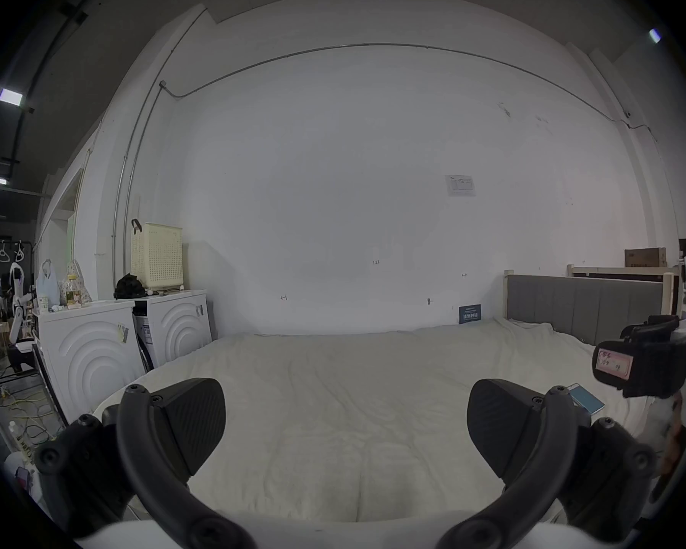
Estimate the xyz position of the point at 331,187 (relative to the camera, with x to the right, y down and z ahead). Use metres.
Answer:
(-0.078, -0.601, 1.428)

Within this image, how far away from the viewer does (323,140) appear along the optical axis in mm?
1428

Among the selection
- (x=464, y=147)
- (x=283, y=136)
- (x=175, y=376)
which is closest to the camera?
(x=175, y=376)

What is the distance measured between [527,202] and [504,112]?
2.975 feet

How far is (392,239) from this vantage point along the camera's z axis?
138.8 centimetres

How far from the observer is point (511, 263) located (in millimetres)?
1284

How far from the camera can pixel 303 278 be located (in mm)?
1456

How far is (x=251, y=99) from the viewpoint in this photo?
1487 mm

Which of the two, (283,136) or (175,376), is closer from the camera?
(175,376)

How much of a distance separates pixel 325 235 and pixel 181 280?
119.0 cm

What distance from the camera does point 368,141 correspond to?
139.3cm

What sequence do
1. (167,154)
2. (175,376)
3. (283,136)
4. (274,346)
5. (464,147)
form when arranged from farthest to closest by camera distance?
(167,154)
(283,136)
(464,147)
(274,346)
(175,376)

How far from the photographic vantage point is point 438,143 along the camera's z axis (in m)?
1.336

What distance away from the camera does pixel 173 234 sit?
131.9cm

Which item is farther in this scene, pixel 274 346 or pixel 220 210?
pixel 220 210

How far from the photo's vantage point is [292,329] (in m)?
1.465

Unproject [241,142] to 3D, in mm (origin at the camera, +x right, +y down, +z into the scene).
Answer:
(-859, -1121, 1500)

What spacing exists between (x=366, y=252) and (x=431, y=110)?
1299mm

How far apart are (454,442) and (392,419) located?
18.4 centimetres

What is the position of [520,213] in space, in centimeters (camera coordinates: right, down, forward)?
(137.3, -47.1, 126.8)

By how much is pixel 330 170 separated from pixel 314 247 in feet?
1.851

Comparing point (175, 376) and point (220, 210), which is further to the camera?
point (220, 210)

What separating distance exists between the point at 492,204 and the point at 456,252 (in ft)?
1.607
